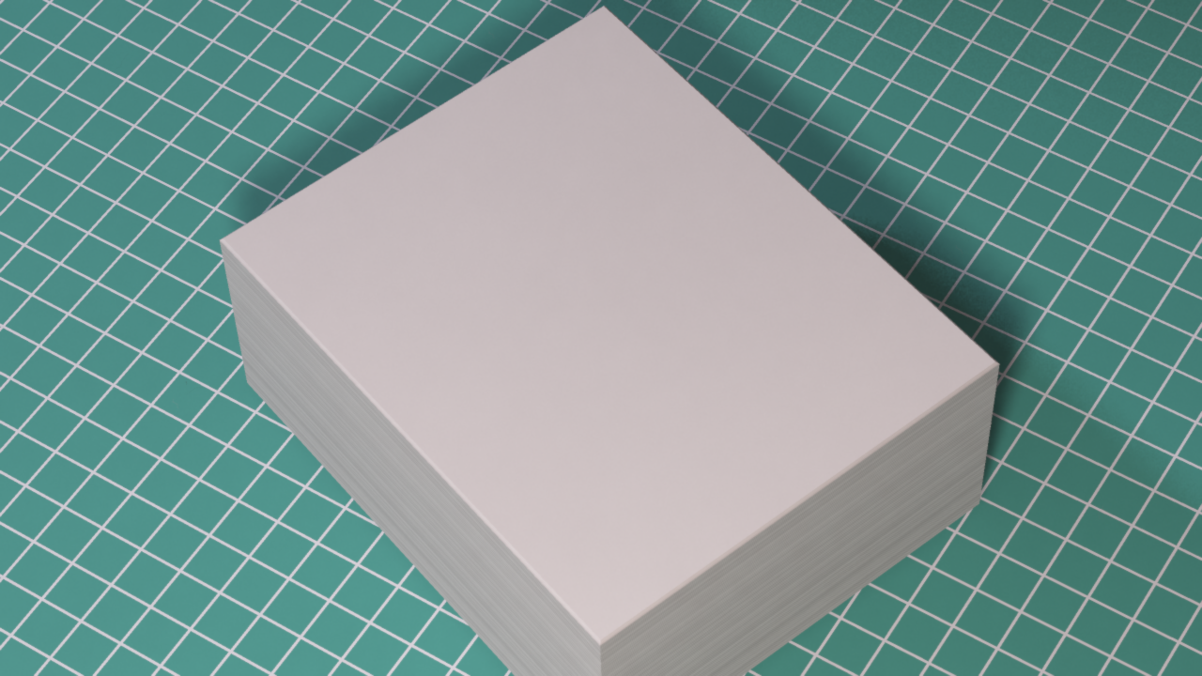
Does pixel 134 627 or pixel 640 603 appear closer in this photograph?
pixel 640 603

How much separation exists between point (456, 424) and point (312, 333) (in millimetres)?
49

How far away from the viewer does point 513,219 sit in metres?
0.821

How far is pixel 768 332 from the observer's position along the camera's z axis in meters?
0.797

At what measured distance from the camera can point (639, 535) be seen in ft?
2.496

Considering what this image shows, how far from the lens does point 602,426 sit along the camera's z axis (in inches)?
30.73

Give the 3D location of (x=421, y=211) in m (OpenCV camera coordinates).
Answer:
(-0.048, -0.034, 0.823)

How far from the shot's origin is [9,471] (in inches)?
33.75

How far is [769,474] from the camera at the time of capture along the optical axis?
771 mm

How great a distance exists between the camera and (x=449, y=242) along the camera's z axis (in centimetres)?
81.7

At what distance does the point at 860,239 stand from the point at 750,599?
0.337 ft

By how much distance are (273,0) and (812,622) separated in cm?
28.0

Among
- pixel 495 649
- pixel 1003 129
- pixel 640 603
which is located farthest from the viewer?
pixel 1003 129

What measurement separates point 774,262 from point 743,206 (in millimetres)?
21

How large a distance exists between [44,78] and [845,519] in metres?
0.307

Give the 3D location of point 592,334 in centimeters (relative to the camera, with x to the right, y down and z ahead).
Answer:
(-0.2, -0.1, 79.8)

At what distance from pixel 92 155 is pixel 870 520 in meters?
0.276

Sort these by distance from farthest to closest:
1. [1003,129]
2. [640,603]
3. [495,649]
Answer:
[1003,129] > [495,649] > [640,603]

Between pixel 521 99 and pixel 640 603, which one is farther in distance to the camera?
pixel 521 99

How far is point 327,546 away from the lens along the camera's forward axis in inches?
33.09

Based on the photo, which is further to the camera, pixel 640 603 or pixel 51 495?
pixel 51 495

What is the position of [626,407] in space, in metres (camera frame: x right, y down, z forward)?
(0.007, 0.018, 0.784)

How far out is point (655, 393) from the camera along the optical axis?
0.786 metres
